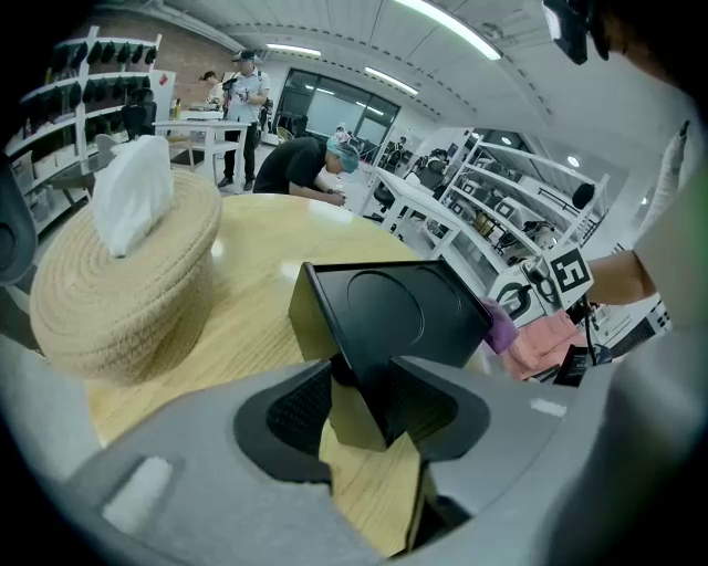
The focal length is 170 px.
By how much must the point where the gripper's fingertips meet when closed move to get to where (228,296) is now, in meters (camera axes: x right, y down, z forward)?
(-0.140, -0.036, 0.035)

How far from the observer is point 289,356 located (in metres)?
0.139

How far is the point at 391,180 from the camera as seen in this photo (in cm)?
110.6

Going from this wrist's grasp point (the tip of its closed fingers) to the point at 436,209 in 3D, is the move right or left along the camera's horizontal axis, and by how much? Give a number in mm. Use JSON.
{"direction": "right", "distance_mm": 527}

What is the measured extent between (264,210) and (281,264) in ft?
0.457

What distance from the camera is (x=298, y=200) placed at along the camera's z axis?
34.7 centimetres

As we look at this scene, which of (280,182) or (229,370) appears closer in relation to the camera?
(229,370)

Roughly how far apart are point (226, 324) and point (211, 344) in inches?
0.89

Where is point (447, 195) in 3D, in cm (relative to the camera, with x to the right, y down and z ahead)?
(161.3, -152.6, 261.2)

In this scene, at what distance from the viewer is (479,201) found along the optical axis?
1.893 metres

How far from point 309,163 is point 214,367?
1.217m

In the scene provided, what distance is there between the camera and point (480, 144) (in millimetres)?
1908

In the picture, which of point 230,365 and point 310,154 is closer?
point 230,365

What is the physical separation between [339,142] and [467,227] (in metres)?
2.314

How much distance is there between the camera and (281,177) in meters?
0.996

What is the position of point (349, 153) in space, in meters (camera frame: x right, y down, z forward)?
(-0.060, -0.874, 0.990)

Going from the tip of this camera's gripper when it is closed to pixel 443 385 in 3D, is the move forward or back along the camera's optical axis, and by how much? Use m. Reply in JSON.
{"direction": "back", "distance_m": 0.043}

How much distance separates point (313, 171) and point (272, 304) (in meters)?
1.192

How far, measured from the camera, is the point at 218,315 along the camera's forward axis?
12.9cm

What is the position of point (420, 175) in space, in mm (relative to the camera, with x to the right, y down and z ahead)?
(881, -1463, 2032)

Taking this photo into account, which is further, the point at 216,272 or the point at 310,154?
the point at 310,154

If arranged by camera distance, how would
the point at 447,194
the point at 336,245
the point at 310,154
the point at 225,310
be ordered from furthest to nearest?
the point at 447,194
the point at 310,154
the point at 336,245
the point at 225,310

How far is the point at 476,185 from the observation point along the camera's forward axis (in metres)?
2.186

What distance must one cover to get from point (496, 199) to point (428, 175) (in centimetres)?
102.9

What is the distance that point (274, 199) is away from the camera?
307 mm

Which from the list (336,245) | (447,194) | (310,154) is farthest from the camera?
(447,194)

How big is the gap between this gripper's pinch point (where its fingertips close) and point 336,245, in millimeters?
220
